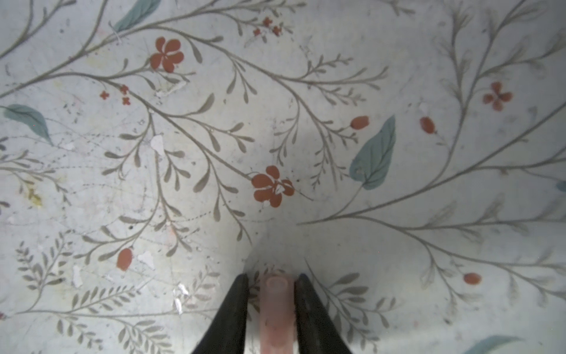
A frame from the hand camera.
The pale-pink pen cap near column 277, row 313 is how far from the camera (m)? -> It's about 0.095 m away.
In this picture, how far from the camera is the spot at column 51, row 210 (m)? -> 0.097 m, roughly.
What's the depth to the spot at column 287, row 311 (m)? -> Looks like 0.095 m.
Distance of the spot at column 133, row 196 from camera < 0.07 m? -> no
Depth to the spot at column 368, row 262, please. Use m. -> Roughly 0.094 m from the viewpoint.
